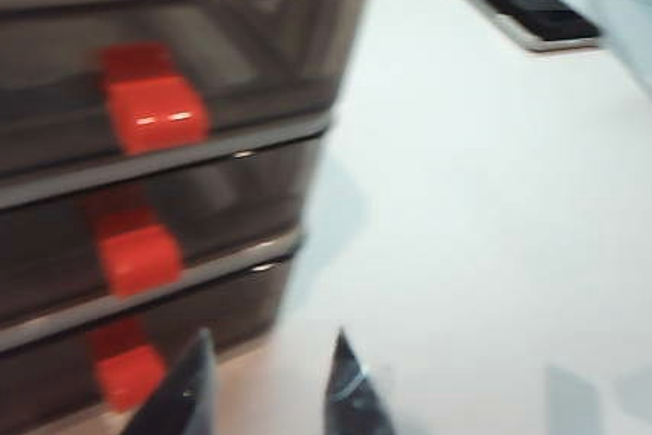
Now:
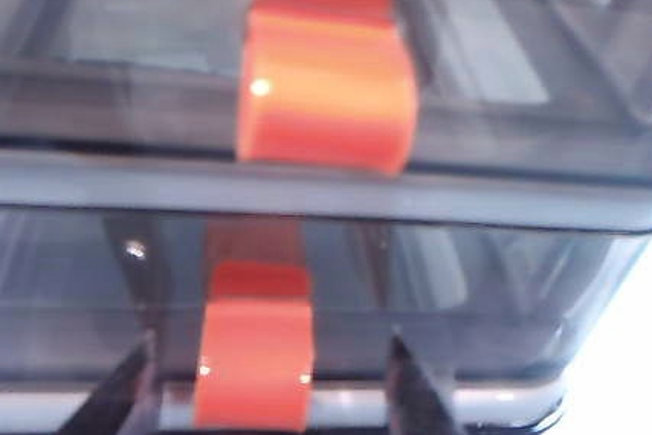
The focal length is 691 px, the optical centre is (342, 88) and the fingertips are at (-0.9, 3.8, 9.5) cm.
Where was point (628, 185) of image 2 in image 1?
[303, 113]
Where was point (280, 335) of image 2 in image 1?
[149, 242]
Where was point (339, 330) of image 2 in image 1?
[175, 234]
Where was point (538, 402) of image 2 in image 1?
[289, 241]
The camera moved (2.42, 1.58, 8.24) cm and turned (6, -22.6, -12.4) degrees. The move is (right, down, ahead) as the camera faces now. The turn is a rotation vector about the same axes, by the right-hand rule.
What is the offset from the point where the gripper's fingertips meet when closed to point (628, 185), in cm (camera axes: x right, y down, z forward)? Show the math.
Match in image 1: (303, 113)
Lens distortion: too large to triangulate
Depth ≈ 9.3 cm
Right of the camera = (x − centre x) × depth ÷ focal length = (628 − 342) × 9.3 ÷ 691 = 3.8 cm
Down from the camera = (y − centre y) × depth ÷ focal length = (185 − 88) × 9.3 ÷ 691 = 1.3 cm
Offset = (right, down, depth) − fingertips = (3.8, 1.3, 9.3) − (-0.9, 3.8, 9.5) = (4.7, -2.5, -0.2) cm
Is that point where the fingertips would close? no
